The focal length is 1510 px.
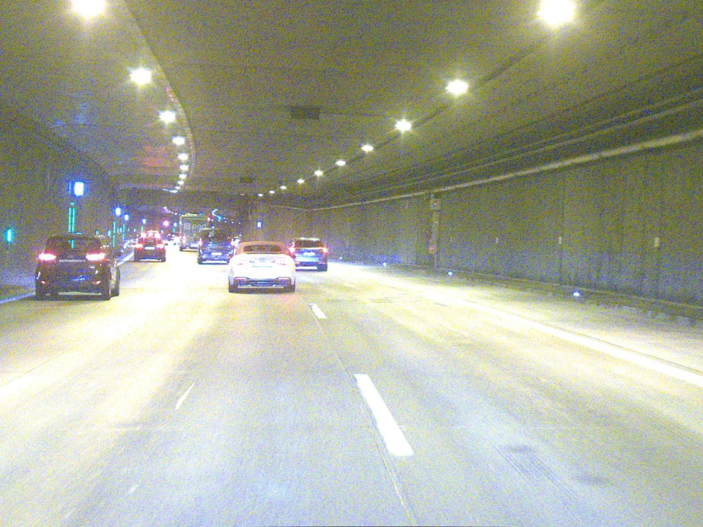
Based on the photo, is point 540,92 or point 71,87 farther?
point 71,87

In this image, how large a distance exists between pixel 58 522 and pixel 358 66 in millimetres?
24206

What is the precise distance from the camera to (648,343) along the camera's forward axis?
21.3 meters

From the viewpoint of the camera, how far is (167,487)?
29.6ft

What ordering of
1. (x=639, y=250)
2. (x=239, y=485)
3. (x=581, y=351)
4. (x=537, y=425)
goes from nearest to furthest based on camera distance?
(x=239, y=485) → (x=537, y=425) → (x=581, y=351) → (x=639, y=250)

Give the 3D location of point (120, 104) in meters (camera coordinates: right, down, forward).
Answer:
(-6.72, -4.61, 43.84)

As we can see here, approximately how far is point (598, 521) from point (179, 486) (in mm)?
2560

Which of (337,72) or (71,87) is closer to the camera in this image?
(337,72)

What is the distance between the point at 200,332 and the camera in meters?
23.0

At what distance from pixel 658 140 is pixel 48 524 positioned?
26.4 metres

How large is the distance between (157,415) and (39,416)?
104 centimetres

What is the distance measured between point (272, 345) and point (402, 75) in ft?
45.0

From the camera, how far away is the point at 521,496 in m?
8.73

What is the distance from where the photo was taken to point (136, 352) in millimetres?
19230

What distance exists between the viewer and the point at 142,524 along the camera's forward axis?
25.7ft

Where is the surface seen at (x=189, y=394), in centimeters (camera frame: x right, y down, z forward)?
(-152, 122, 1418)

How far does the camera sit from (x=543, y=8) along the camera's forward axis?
22.3 meters

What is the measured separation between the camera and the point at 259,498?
8.71 metres

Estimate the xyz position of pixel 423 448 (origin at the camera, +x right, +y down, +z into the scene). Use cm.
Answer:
(51, 131, 1076)

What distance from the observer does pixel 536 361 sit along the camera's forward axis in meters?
18.1

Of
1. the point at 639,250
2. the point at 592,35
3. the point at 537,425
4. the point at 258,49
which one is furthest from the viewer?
the point at 639,250

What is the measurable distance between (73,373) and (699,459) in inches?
321
